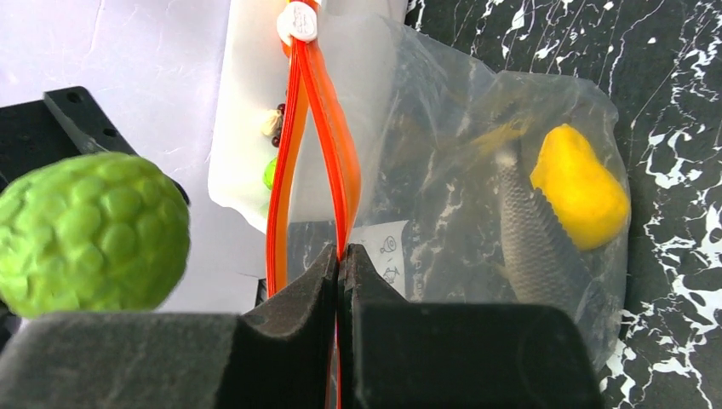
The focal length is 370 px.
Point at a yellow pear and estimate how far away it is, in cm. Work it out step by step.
Pixel: (580, 187)
Opposite edges: (552, 206), (605, 168)
Apparent size = √((605 - 552)² + (206 - 168)²) = 65 px
Real size ≈ 4.6 cm
Depth = focal length × real size / apparent size = 370 × 4.6 / 65 = 26.2 cm
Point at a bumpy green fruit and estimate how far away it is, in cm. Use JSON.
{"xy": [96, 239], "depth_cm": 13.1}
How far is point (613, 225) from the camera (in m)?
0.25
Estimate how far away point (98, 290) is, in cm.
13.2
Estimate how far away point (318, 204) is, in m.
0.46
